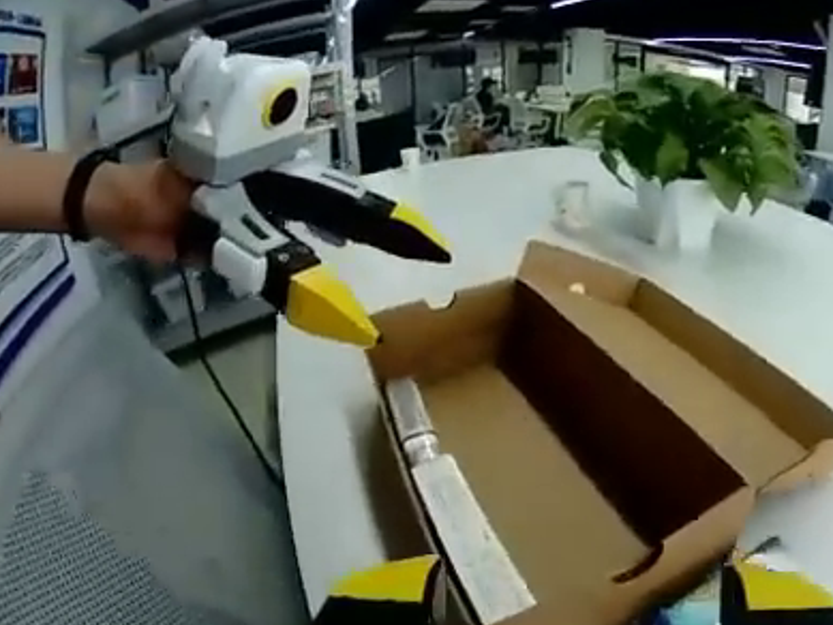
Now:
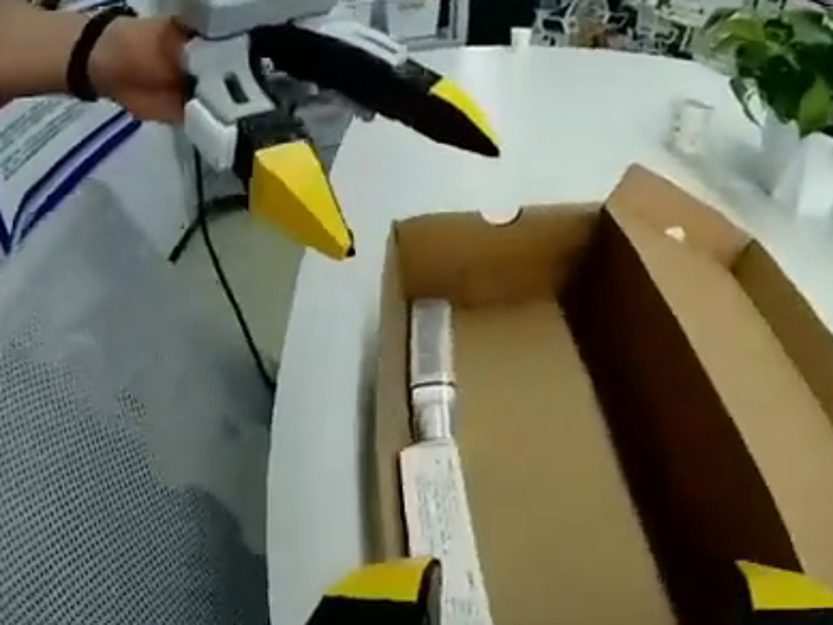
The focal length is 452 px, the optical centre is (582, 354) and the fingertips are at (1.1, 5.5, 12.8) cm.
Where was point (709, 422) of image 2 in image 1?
[641, 407]
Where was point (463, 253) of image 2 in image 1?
[417, 337]
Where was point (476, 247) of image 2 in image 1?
[426, 330]
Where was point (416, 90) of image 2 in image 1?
[379, 217]
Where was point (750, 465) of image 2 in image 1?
[682, 425]
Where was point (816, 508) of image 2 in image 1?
[742, 443]
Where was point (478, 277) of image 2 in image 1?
[433, 353]
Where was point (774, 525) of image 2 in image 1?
[710, 458]
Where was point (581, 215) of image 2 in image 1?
[501, 289]
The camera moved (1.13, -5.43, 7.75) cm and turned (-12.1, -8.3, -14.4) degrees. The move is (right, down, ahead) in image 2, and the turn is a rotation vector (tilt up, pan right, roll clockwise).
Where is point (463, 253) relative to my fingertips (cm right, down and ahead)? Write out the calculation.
In image 1: (417, 337)
Lens distortion: small
With the camera's turn undone = (417, 337) rotated by (12.1, 8.3, 14.4) degrees = (504, 210)
Disparity in y = 210 - 253 = -43 px
Pixels from centre = 210 - 354 = -144 px
Depth = (focal length · move down - pixels from centre · move ahead) / disparity = (452 · (-5.43) - (-144) · 7.75) / (-43) = (-2454.36 - (-1116)) / (-43) = -1338.36 / (-43) = 31.1 cm
Right of the camera ≈ -8.6 cm
Down from the camera ≈ -7.2 cm
Offset = (right, down, depth) - fingertips = (-8.6, -7.2, 31.1) - (1.1, 5.5, 12.8) = (-9.7, -12.7, 18.3) cm
Between the fingers? no
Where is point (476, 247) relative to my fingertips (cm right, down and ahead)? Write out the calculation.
In image 1: (426, 330)
Lens distortion: small
With the camera's turn undone = (426, 330) rotated by (12.1, 8.3, 14.4) degrees = (514, 205)
Disparity in y = 205 - 247 = -42 px
Pixels from centre = 205 - 354 = -149 px
Depth = (focal length · move down - pixels from centre · move ahead) / disparity = (452 · (-5.43) - (-149) · 7.75) / (-42) = (-2454.36 - (-1154.75)) / (-42) = -1299.61 / (-42) = 30.9 cm
Right of the camera ≈ -7.5 cm
Down from the camera ≈ -7.7 cm
Offset = (right, down, depth) - fingertips = (-7.5, -7.7, 30.9) - (1.1, 5.5, 12.8) = (-8.6, -13.2, 18.1) cm
Between the fingers? no
